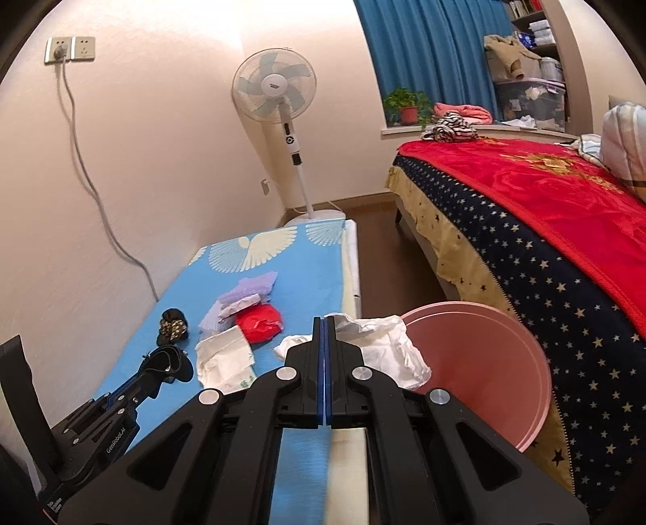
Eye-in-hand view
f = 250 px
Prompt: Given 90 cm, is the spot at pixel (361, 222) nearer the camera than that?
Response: no

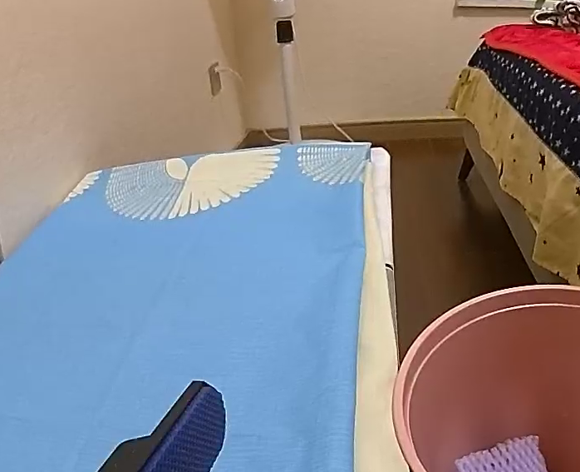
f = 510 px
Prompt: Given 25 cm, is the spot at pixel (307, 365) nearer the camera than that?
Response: no

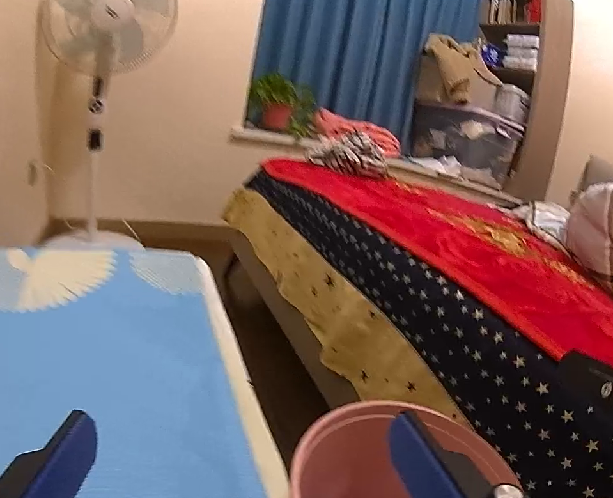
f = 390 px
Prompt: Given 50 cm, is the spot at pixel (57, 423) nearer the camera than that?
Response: yes

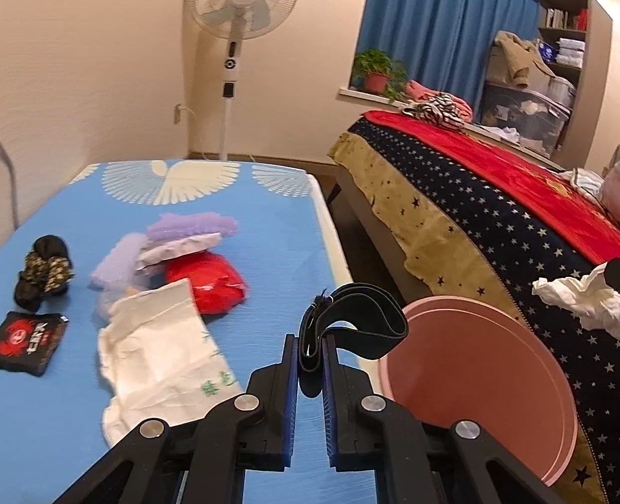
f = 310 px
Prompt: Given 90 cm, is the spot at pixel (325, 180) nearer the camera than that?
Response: no

